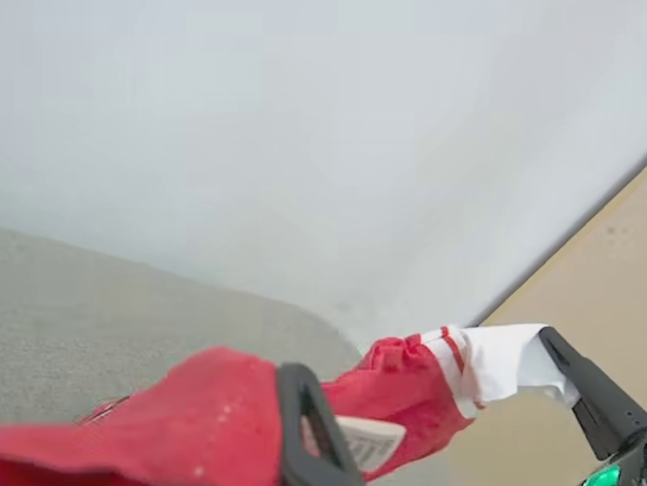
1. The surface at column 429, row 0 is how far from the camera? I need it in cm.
Approximately 79.1 cm
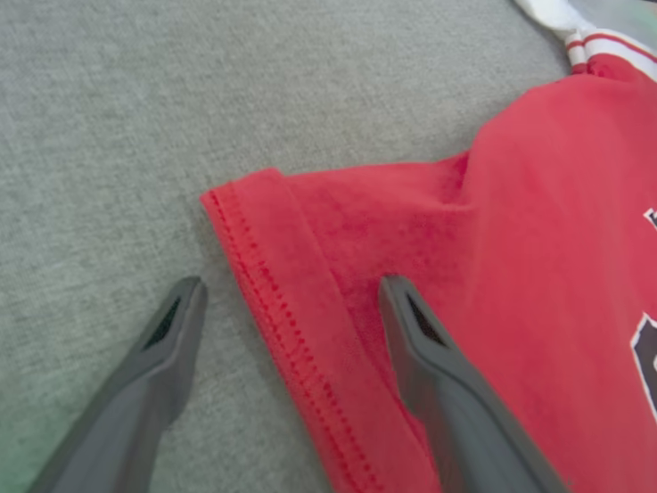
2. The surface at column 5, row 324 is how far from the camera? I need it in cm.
Approximately 7.6 cm
